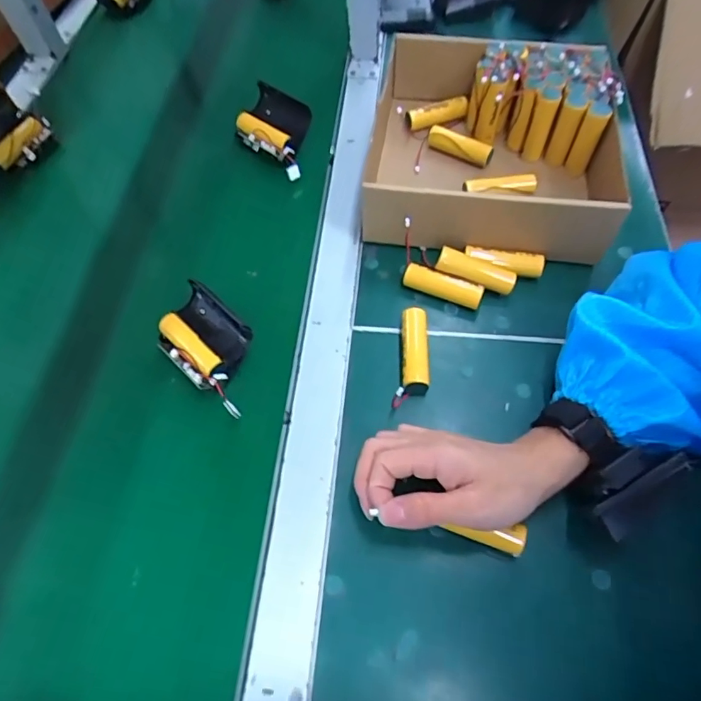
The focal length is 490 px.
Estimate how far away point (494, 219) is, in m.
0.451
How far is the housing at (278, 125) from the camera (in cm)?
54.3
